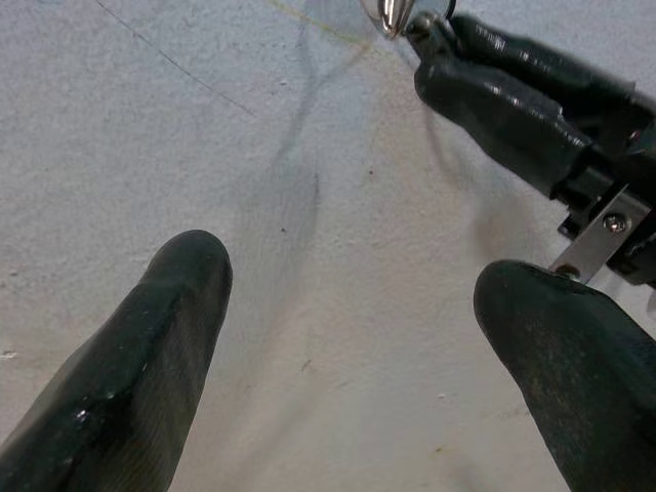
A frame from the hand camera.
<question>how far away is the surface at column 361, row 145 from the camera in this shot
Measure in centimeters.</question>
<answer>~19.2 cm</answer>
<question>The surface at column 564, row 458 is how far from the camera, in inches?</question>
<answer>~2.9 in</answer>
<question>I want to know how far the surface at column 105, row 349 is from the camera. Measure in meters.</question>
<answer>~0.061 m</answer>
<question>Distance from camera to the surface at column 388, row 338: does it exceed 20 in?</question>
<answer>No</answer>
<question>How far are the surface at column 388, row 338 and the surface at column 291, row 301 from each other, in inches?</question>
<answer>~2.6 in</answer>
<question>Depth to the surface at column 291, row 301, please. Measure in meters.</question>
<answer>~0.221 m</answer>
